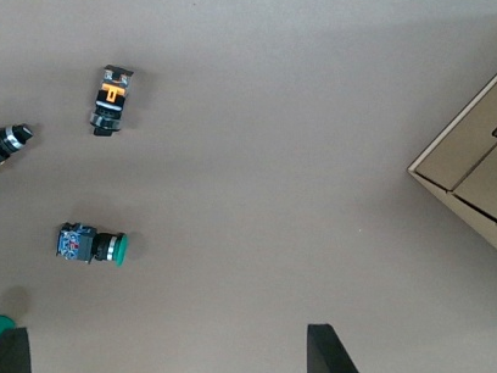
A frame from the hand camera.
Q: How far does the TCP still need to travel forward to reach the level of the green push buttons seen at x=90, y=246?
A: roughly 378 mm
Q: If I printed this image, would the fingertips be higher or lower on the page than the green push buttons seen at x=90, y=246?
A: lower
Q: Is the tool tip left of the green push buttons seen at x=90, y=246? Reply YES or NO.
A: NO
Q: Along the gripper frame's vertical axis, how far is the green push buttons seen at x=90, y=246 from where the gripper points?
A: 83 mm down
